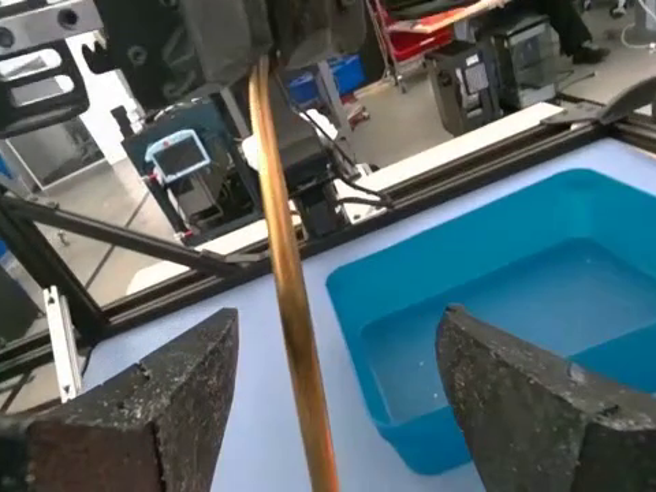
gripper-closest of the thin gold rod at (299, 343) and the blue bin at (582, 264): the thin gold rod
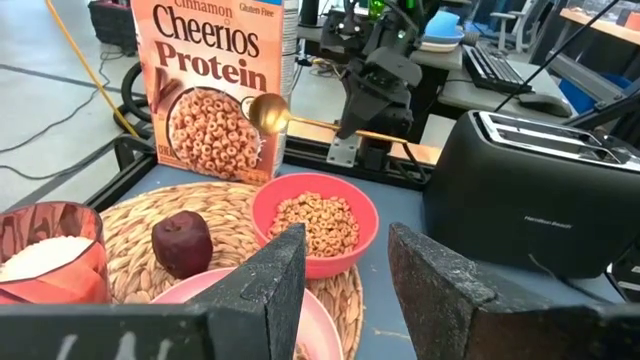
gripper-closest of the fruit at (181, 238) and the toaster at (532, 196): the fruit
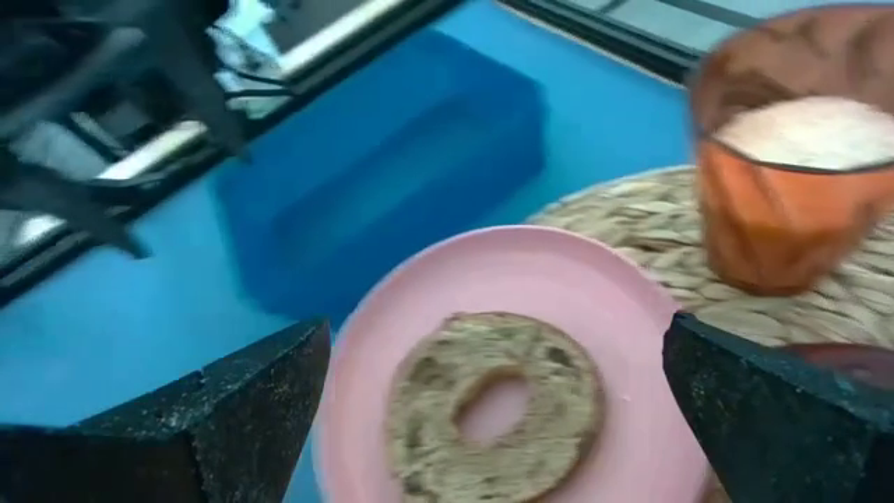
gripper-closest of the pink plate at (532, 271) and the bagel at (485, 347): the bagel
